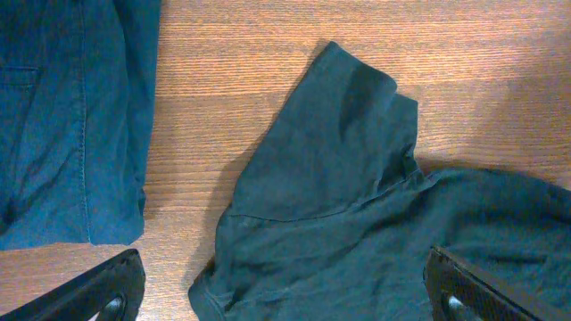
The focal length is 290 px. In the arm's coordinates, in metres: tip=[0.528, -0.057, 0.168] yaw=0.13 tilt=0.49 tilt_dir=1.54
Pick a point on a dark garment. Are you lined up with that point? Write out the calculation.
Dark garment: at (337, 215)
Where the gripper would land: (270, 203)
Error right in the image ≈ 0.063 m
Error up in the image ≈ -0.011 m
Image right, in the arm's axes = (cos(yaw), sin(yaw)) = (cos(0.13), sin(0.13)) = (0.992, 0.130)
Image up, in the arm's axes = (-sin(yaw), cos(yaw)) = (-0.130, 0.992)
Move = error right × image right + error up × image up = 0.063 × (0.992, 0.130) + (-0.011) × (-0.130, 0.992) = (0.064, -0.003) m
New position = tip + move = (0.528, -0.057) + (0.064, -0.003) = (0.592, -0.060) m
Distance to move = √(0.064² + (-0.003)²) = 0.064 m
Lined up (within 0.02 m)? 0.064 ≥ 0.02, so no
